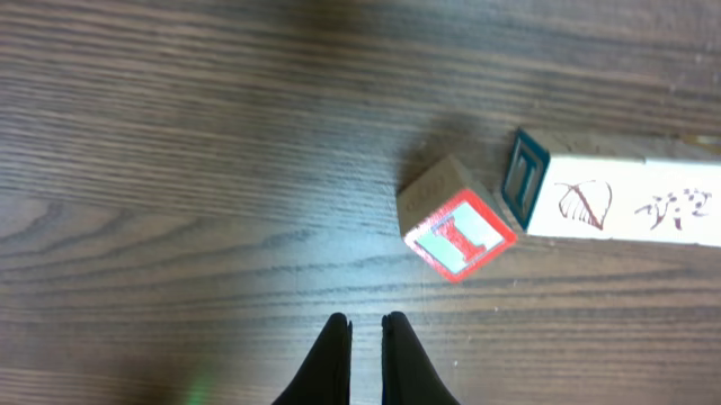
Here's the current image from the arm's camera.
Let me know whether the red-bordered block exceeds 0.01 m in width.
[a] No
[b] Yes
b
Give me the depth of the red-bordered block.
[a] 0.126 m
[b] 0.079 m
a
